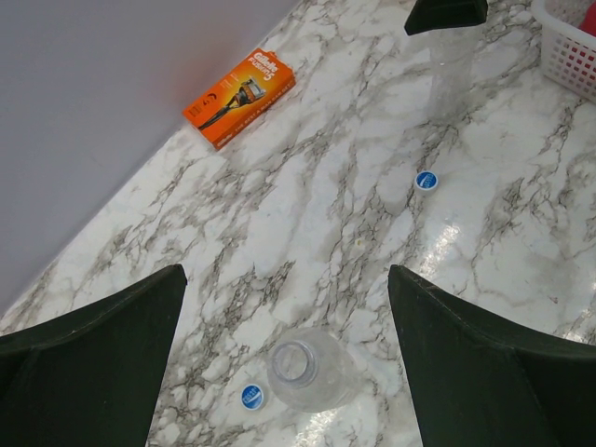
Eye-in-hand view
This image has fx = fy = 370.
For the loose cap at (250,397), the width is 28 mm.
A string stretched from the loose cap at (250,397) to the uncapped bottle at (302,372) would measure 217 mm.
